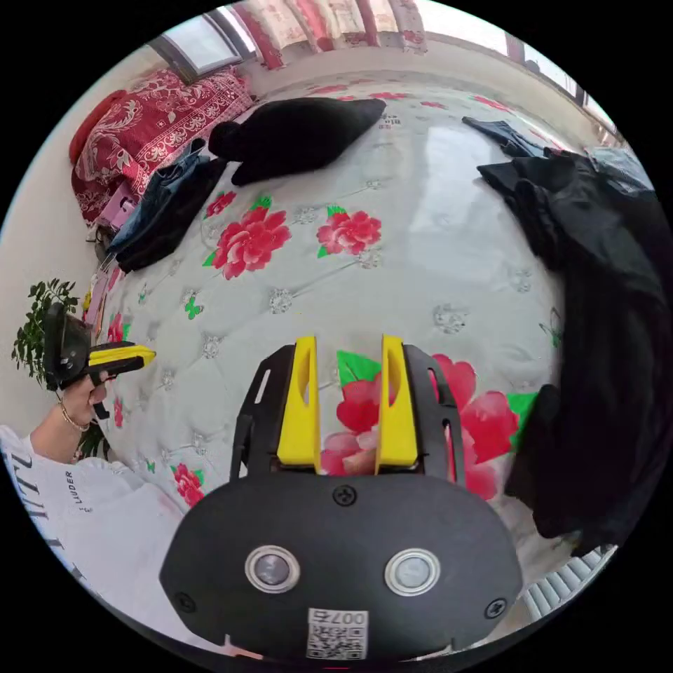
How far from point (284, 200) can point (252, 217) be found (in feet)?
0.257

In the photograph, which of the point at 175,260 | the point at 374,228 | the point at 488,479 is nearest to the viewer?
the point at 488,479

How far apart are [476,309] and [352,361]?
17.8 centimetres

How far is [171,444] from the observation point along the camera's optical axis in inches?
11.51

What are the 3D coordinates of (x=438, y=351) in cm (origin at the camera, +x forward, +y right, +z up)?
(22.0, 12.7, -1.0)

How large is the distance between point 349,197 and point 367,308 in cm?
22.3

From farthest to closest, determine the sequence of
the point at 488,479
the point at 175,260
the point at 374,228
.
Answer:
1. the point at 175,260
2. the point at 374,228
3. the point at 488,479

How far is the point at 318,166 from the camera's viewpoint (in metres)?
0.330

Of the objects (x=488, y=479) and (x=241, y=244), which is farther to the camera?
(x=241, y=244)

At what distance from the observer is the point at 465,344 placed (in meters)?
0.213

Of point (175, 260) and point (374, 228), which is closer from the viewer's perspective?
point (374, 228)

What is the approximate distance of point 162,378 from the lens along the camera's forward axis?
1.072 feet

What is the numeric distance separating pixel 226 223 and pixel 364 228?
324 mm

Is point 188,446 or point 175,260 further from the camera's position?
point 175,260

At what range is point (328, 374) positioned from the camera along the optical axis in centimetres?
24.6

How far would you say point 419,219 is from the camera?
26.0 cm

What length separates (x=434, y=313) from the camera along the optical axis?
23.0cm

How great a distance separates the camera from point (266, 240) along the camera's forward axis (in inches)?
12.61

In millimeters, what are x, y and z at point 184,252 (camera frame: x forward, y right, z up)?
(393, -388, 234)

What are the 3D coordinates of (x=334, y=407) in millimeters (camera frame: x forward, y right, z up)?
(236, 1, -80)

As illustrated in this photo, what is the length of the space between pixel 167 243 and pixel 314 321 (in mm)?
533

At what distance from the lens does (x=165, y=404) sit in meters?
0.312

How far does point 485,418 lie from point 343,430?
0.179 meters
